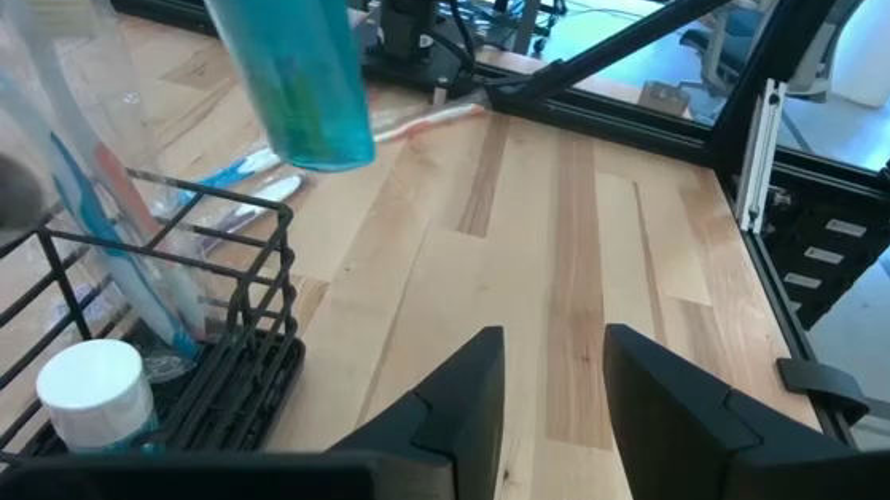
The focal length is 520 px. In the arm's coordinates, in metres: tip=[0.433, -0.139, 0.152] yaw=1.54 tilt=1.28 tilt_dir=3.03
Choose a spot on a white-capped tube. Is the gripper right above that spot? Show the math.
White-capped tube: pixel (96, 392)
Spot straight below the gripper: below the image
Error right in the image ≈ -0.110 m
Error up in the image ≈ 0.011 m
Image right, in the arm's axes = (cos(yaw), sin(yaw)) = (cos(1.54), sin(1.54)) = (0.031, 1.000)
Image up, in the arm's axes = (-sin(yaw), cos(yaw)) = (-1.000, 0.031)
Move = error right × image right + error up × image up = -0.110 × (0.031, 1.000) + 0.011 × (-1.000, 0.031) = (-0.014, -0.110) m
New position = tip + move = (0.433, -0.139) + (-0.014, -0.110) = (0.419, -0.249) m
Length of the move = √((-0.014)² + (-0.110)²) = 0.111 m
Lined up (within 0.02 m)? 0.111 ≥ 0.02, so no
